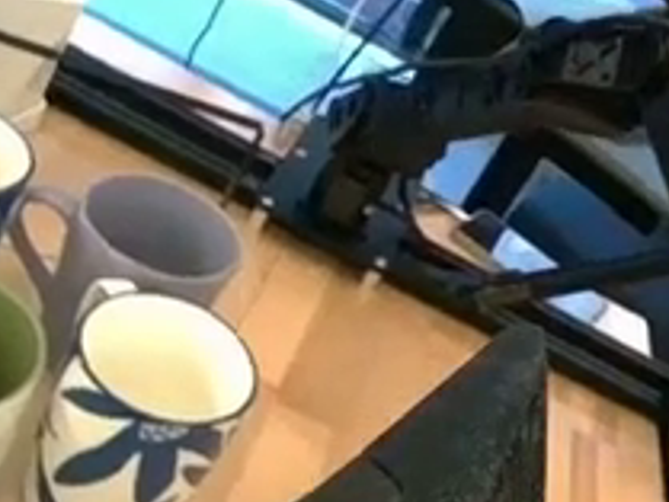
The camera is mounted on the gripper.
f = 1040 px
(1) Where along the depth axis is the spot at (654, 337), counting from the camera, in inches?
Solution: 40.2 in, roughly.
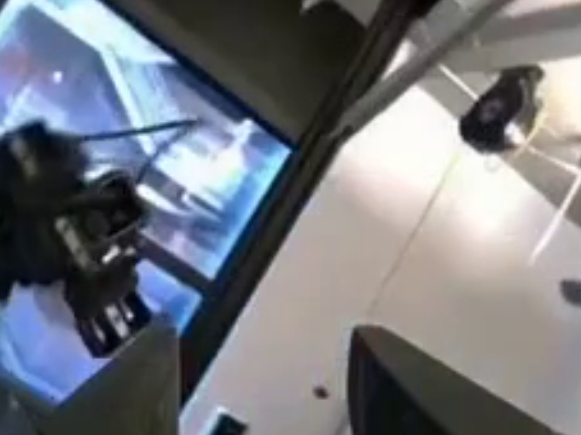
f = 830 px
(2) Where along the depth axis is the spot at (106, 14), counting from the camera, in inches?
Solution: 133.2 in, roughly.
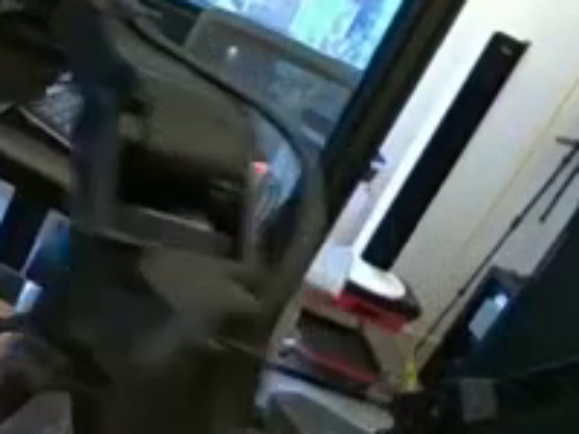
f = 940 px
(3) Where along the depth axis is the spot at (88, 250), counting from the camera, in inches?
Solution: 14.8 in, roughly.
